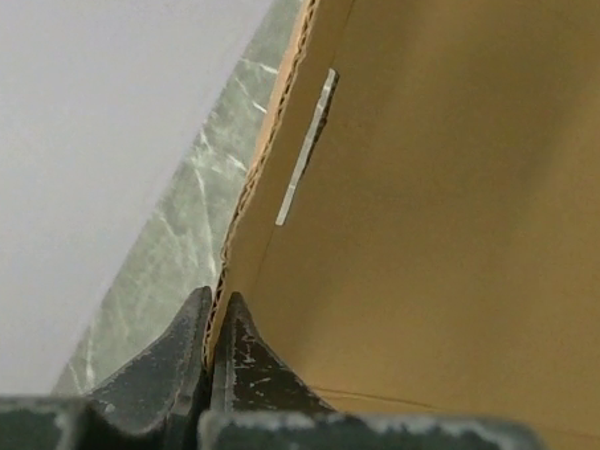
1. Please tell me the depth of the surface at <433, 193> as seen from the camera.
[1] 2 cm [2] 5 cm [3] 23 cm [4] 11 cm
3
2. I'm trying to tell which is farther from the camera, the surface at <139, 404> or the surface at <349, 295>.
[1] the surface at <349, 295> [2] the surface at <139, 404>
1
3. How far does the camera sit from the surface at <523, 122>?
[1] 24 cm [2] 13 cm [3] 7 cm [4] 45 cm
1
